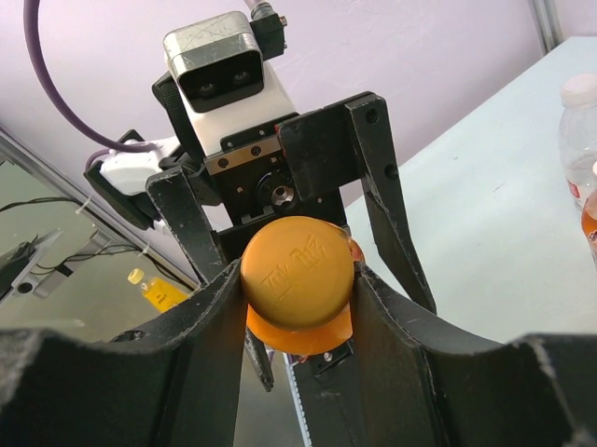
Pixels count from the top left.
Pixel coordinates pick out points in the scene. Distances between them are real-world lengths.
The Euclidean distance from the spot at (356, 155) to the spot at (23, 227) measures 81.0 centimetres.
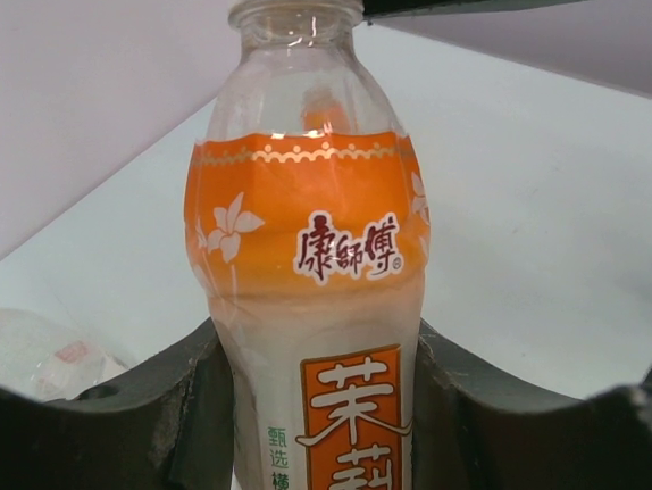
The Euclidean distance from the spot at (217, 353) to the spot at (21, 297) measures 61.7 centimetres.
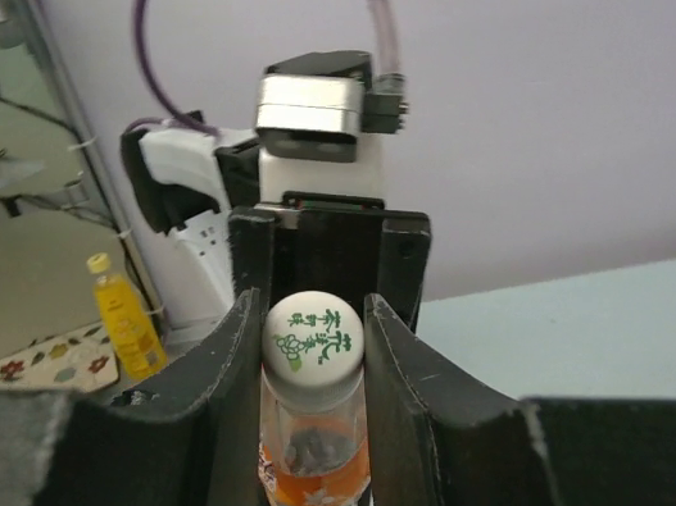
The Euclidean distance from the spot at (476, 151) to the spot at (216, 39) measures 43.8 centimetres.
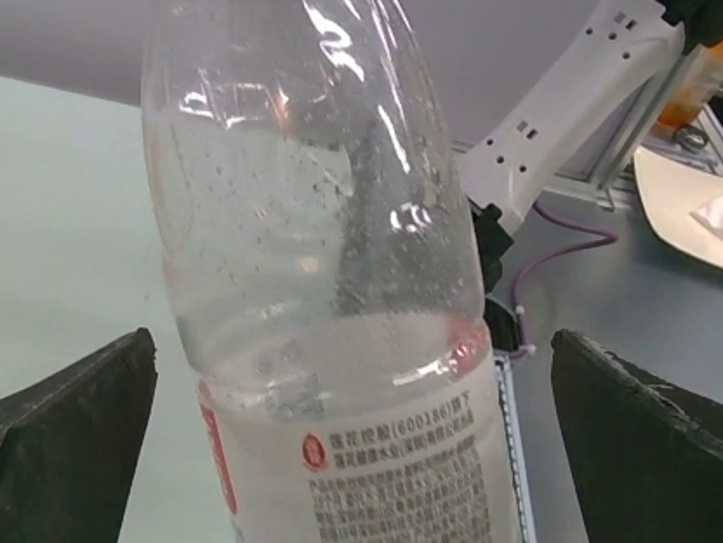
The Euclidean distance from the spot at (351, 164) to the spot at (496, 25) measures 70.0 centimetres.
